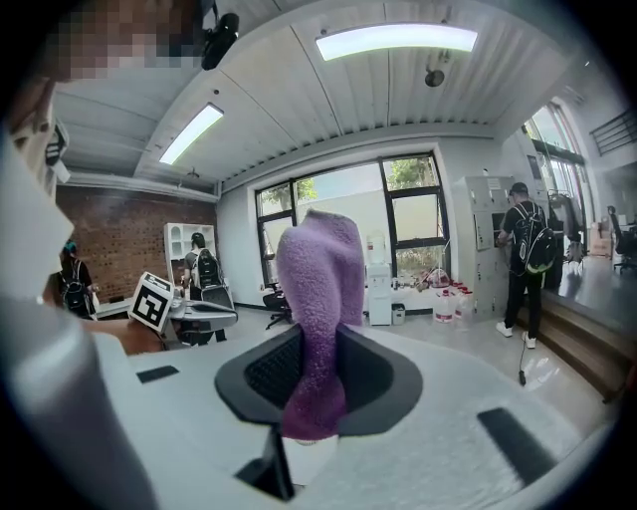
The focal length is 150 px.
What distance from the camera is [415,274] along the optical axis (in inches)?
88.08

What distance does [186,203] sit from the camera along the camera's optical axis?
2654 millimetres

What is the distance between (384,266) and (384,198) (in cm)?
121.6

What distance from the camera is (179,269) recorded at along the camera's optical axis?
95.11 inches

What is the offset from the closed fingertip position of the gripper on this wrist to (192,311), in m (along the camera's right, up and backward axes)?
(-0.226, -0.058, -0.110)

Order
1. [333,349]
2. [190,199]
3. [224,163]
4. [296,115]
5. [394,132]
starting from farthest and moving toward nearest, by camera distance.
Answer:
[190,199], [224,163], [394,132], [296,115], [333,349]

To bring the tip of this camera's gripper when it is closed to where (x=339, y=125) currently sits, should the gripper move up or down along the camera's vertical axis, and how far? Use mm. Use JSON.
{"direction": "up", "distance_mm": 1945}

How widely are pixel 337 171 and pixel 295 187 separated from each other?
0.92 meters

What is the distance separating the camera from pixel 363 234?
2.57 metres

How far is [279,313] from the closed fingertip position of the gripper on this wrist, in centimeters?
298.1

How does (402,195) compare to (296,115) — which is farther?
(402,195)

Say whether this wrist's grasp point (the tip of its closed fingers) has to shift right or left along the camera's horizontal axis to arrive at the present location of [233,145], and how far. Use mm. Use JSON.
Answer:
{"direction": "left", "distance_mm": 1394}

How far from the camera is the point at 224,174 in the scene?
278.7cm

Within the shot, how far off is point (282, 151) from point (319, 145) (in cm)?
70.8

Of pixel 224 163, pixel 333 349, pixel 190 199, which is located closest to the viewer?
pixel 333 349

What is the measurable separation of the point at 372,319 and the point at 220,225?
388.3cm

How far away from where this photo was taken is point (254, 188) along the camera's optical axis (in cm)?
312.8

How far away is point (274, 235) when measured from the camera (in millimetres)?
3205

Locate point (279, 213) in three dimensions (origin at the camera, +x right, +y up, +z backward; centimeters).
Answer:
(-85.1, 79.1, -307.7)

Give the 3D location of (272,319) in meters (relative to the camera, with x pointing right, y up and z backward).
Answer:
(-0.855, -1.246, -2.523)

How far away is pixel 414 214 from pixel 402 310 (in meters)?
1.55

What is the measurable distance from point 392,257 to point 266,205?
2.82 m

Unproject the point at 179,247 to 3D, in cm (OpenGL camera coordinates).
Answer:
(-272.3, 6.4, -230.0)

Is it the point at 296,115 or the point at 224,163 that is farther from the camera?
the point at 224,163

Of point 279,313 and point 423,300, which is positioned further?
point 279,313

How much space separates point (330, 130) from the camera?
197.8 centimetres

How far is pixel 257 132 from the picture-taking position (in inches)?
70.66
